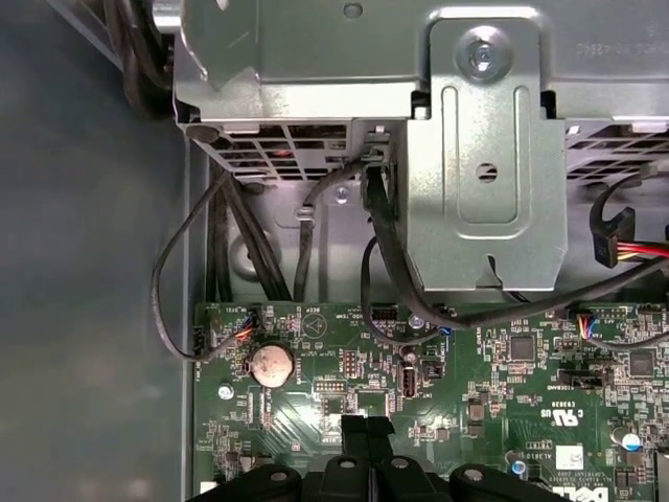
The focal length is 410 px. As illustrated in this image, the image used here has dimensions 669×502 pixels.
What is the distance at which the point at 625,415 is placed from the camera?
20.0 centimetres

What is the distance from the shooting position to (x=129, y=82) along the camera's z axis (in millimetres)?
135

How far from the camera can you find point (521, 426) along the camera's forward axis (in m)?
0.201

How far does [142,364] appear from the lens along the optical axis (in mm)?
161

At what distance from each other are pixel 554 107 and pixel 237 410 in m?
0.187

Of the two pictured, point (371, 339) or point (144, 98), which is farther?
point (371, 339)

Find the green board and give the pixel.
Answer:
[502,419]

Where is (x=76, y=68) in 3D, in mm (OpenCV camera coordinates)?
(-76, -56, 121)

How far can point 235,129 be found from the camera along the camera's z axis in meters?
0.134

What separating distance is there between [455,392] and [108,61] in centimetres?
20.0

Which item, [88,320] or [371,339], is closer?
[88,320]

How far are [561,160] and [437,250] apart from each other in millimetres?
47

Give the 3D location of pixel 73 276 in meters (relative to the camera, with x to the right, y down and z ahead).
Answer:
(-0.076, 0.006, 0.120)

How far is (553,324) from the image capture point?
0.666ft

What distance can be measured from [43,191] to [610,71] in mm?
167

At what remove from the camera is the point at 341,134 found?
144 mm

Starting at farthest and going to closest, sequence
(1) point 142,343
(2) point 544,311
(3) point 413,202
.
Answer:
1. (2) point 544,311
2. (1) point 142,343
3. (3) point 413,202

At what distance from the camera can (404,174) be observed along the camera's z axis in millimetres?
130
